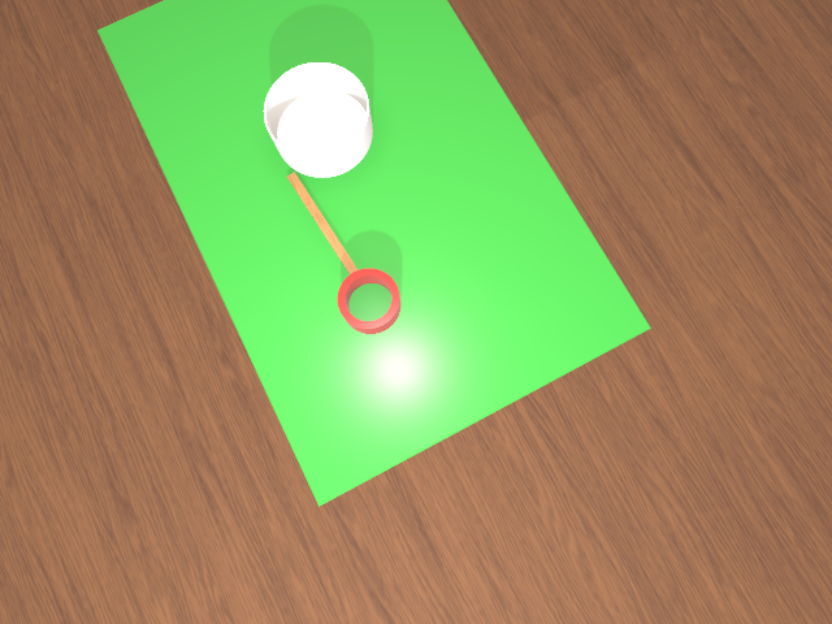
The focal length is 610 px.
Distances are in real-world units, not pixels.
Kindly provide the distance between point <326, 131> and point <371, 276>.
Approx. 0.298 m.
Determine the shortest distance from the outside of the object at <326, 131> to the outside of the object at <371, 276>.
Approx. 0.193 m.
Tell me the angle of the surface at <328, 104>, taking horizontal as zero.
Approx. 0°.
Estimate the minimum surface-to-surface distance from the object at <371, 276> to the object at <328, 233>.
Approx. 0.010 m.
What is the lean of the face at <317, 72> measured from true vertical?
Approx. 1°.
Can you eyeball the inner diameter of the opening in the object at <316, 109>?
Approx. 0.171 m.
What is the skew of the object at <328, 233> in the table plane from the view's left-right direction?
Approx. 57°.
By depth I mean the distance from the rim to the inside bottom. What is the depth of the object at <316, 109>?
Approx. 0.075 m.
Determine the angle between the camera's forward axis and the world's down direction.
Approx. 12°.
